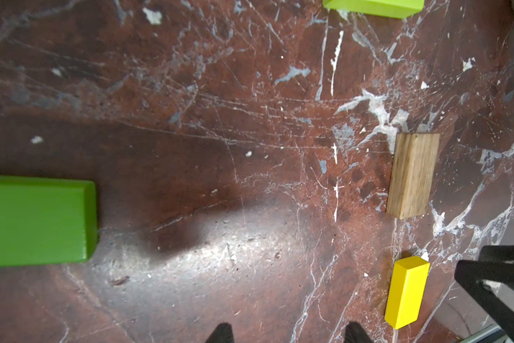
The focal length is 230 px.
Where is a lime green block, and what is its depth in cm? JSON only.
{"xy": [29, 220], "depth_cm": 8.3}
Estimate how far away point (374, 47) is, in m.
0.143
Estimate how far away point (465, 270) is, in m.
0.158
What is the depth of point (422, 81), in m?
0.167
